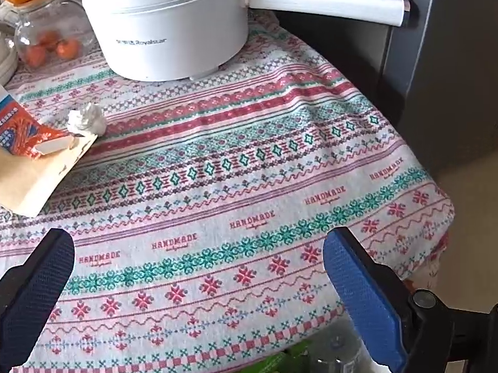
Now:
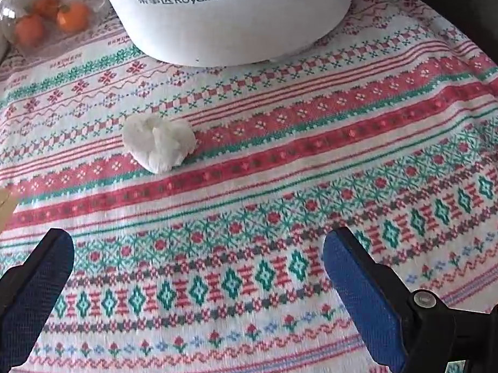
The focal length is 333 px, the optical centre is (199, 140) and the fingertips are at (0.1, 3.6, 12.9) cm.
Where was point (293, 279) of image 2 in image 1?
[189, 180]
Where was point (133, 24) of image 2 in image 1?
[111, 55]
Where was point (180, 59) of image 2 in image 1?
[137, 77]
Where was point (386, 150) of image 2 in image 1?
[247, 122]
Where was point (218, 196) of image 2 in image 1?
[153, 145]
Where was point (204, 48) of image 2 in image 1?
[151, 71]
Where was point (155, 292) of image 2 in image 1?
[117, 190]
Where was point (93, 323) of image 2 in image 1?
[81, 211]
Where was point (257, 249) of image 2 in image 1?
[171, 167]
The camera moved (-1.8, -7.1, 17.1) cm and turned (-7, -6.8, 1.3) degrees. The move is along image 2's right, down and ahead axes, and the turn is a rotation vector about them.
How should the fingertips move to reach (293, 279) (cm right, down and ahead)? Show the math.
Match in image 1: (189, 180)
Lens distortion: too large to triangulate
Depth by eye ≈ 15.3 cm
Right of the camera ≈ 4.7 cm
Down from the camera ≈ 7.1 cm
Offset = (right, down, depth) - fingertips = (4.7, 7.1, 15.3) - (0.1, 3.6, 12.9) = (4.6, 3.5, 2.4) cm
Would the fingertips close on that exact spot? no
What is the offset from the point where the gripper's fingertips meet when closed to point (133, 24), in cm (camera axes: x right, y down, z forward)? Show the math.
Match in image 1: (111, 55)
Lens distortion: too large to triangulate
Depth by eye ≈ 24.1 cm
Right of the camera ≈ -5.1 cm
Down from the camera ≈ -8.9 cm
Offset = (right, down, depth) - fingertips = (-5.1, -8.9, 24.1) - (0.1, 3.6, 12.9) = (-5.2, -12.5, 11.2) cm
Would the fingertips close on that exact spot? no
